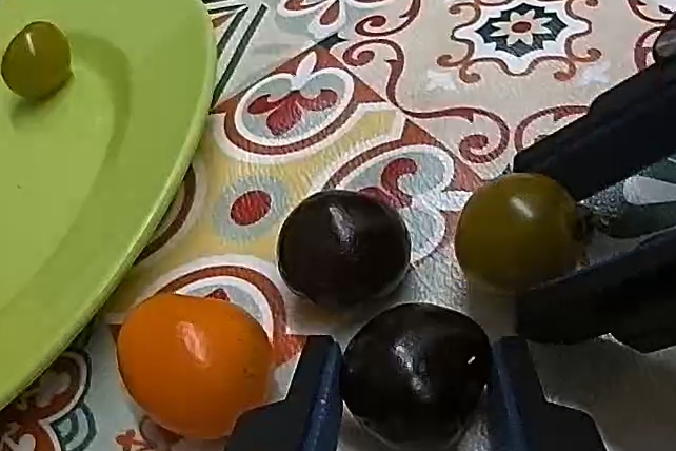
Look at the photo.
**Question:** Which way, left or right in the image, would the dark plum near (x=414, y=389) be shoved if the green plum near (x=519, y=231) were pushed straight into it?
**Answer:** left

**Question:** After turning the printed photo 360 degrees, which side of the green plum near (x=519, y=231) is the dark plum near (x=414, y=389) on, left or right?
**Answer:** left

